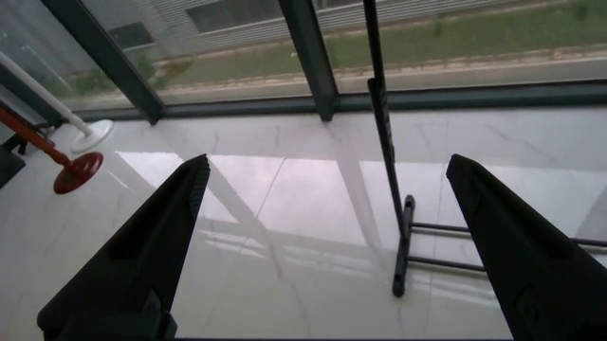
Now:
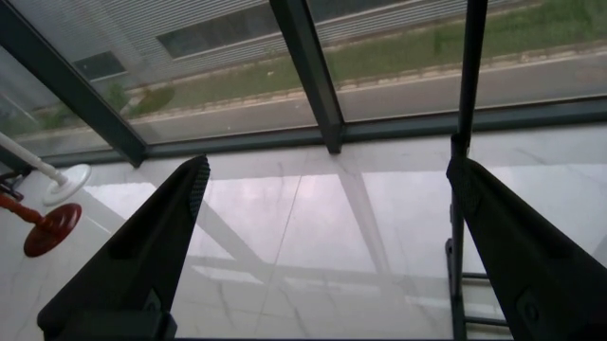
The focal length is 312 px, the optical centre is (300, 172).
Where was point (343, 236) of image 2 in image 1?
[321, 190]
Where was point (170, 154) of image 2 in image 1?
[183, 115]
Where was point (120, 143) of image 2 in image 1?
[142, 103]
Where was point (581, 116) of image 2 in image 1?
[550, 100]
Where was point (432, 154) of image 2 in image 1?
[412, 126]
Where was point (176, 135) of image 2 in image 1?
[190, 99]
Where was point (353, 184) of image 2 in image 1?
[337, 148]
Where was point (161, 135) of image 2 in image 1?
[178, 98]
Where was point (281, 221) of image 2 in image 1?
[270, 175]
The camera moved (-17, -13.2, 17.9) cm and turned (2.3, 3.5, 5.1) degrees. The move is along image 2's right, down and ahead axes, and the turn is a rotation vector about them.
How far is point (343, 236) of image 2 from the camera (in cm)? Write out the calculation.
Same point in image 1: (321, 190)
Lens distortion: small
Corrected for the turn = (321, 190) rotated by (-2.3, -3.5, -5.1) degrees = (304, 201)
Shift in x = 304 - 343 = -39 px
Pixels from centre = 304 - 300 = 4 px
Depth = (focal length * move right - pixels from centre * move ahead) / shift = (312 * (-17) - 4 * 17.9) / (-39) = (-5304 - 71.6) / (-39) = -5375.6 / (-39) = 137.8 cm
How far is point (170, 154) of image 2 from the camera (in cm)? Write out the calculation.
Same point in image 1: (183, 115)
Lens distortion: small
Corrected for the turn = (183, 115) rotated by (-2.3, -3.5, -5.1) degrees = (157, 138)
Shift in y = 138 - 154 = -16 px
Pixels from centre = 138 - 172 = -34 px
Depth = (focal length * move down - pixels from centre * move ahead) / shift = (312 * (-13.2) - (-34) * 17.9) / (-16) = (-4118.4 - (-608.6)) / (-16) = -3509.8 / (-16) = 219.4 cm
